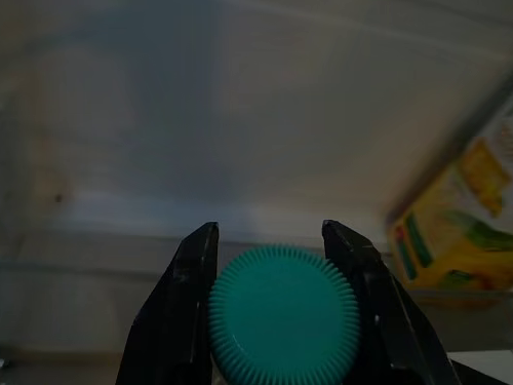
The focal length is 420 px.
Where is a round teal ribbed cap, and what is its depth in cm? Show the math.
Pixel: (283, 308)
Endpoints: (209, 328), (358, 328)
Span in the image = 358 - 209 = 149 px
Actual span: about 2.7 cm
Distance from the camera = focal length * actual span / span in the image = 420 * 2.7 / 149 = 7.6 cm
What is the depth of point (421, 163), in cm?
31.6
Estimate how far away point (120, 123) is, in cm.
27.7
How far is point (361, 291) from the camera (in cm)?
8.1
